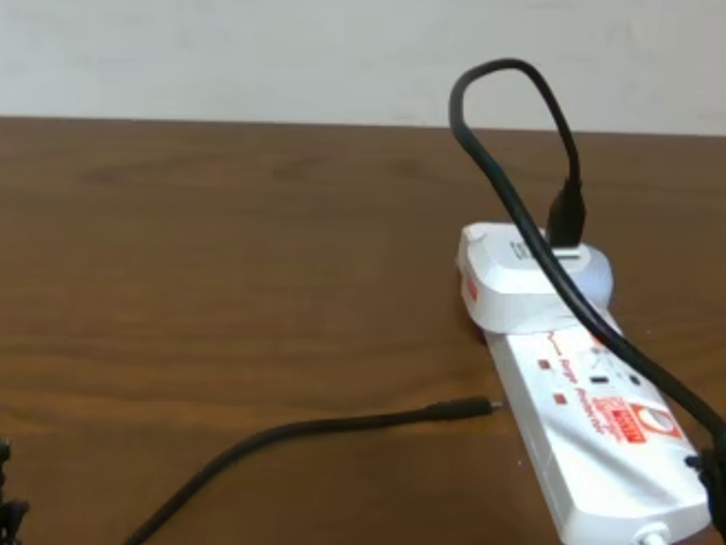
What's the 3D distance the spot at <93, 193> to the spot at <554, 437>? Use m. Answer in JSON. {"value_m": 0.344}
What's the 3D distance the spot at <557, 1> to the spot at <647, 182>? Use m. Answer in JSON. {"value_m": 0.161}
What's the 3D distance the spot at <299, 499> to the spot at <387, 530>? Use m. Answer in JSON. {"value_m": 0.037}
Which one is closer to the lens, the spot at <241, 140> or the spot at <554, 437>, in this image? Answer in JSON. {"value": "spot at <554, 437>"}
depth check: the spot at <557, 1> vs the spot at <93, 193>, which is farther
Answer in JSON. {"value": "spot at <557, 1>"}
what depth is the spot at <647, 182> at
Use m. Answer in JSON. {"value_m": 0.557}
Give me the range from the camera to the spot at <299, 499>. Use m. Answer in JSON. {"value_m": 0.292}
